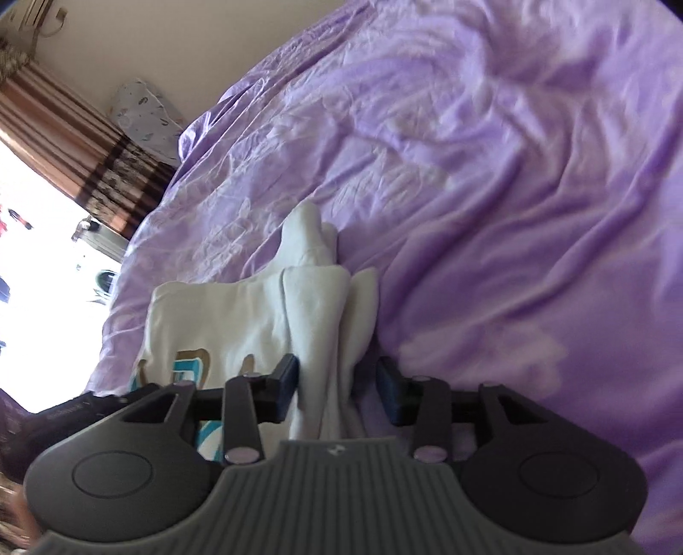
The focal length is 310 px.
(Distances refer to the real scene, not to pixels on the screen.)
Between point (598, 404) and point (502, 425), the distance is 2.1 inches.
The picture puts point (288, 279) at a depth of 6.5 inches.
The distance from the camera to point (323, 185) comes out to 11.3 inches.
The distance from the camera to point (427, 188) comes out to 7.7 inches.
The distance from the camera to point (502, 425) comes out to 2.5 inches.
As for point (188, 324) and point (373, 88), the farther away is point (373, 88).
